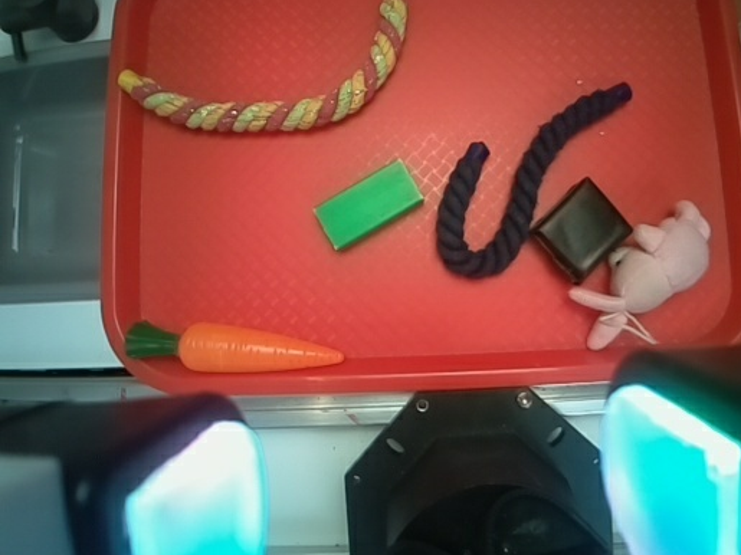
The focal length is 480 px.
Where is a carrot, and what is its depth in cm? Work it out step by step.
Location: (238, 350)
Edge pixels: (126, 341), (342, 358)
Size in the image = sqrt((342 - 126)^2 + (358 - 341)^2) = 217 px
Physical size ≈ 11.9 cm
Distance = focal length * physical size / size in the image = 480 * 11.9 / 217 = 26.3 cm
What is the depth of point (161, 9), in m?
0.290
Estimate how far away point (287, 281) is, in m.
0.277
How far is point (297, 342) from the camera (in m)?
0.262
